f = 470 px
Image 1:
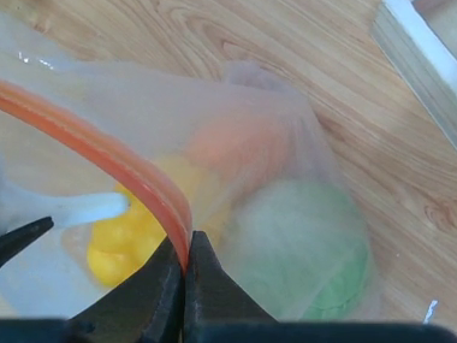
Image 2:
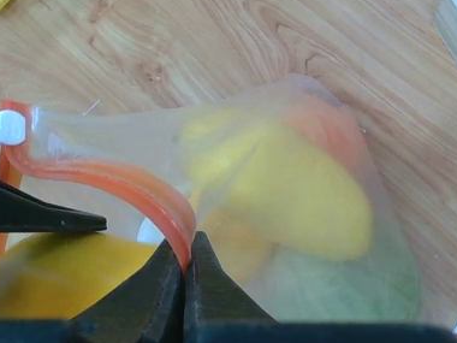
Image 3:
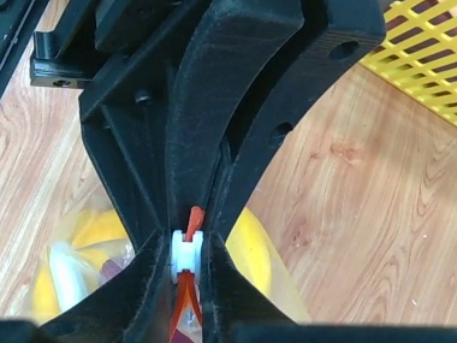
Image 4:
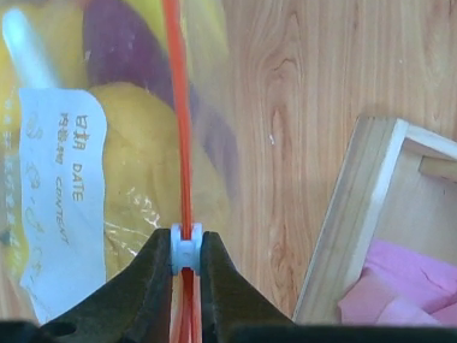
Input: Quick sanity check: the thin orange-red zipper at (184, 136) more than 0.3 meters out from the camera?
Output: no
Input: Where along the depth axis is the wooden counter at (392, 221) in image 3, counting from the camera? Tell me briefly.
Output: 0.445 meters.
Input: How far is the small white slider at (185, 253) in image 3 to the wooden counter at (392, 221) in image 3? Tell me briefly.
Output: Around 0.352 meters, point to point.
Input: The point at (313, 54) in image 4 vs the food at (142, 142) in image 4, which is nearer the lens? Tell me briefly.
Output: The food at (142, 142) in image 4, it seems.
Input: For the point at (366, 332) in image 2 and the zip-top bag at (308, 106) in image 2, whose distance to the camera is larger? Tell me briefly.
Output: The zip-top bag at (308, 106) in image 2 is the more distant one.
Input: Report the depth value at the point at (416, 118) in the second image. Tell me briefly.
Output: Approximately 0.357 meters.
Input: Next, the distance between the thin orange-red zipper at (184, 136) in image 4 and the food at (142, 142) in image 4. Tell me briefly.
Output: Straight line: 0.015 meters.
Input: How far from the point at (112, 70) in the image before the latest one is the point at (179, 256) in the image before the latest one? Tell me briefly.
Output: Estimated: 0.061 meters.
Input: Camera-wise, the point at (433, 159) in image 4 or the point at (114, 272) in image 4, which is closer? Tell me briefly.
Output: The point at (114, 272) in image 4 is closer to the camera.
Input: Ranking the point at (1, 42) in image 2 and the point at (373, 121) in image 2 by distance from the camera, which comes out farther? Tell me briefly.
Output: Looks like the point at (1, 42) in image 2.
